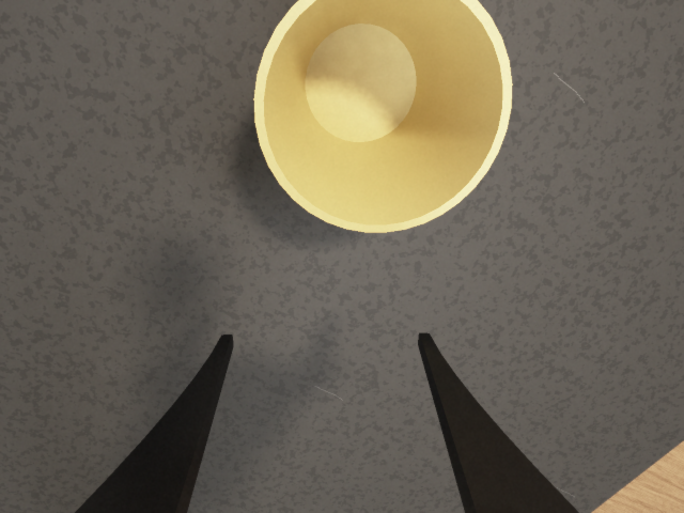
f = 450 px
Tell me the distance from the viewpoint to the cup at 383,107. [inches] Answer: 8.6 in
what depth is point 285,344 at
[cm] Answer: 28.6 cm
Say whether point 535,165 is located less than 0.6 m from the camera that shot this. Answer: Yes
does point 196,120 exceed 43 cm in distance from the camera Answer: No
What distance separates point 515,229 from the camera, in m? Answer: 0.259 m
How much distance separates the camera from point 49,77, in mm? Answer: 208 mm
